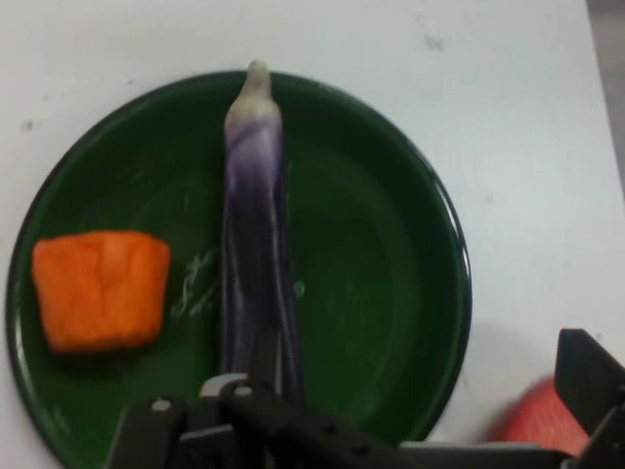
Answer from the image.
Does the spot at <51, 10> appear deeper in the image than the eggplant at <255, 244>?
Yes
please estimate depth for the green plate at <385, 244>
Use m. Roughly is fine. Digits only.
0.31
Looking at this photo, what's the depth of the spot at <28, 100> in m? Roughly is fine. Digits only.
0.35
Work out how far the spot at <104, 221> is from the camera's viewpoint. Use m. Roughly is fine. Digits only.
0.32
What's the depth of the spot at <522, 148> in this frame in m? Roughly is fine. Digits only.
0.33
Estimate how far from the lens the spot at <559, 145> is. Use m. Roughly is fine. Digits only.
0.33
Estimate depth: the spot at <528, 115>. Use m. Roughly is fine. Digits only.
0.34
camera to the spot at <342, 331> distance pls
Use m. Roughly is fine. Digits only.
0.31
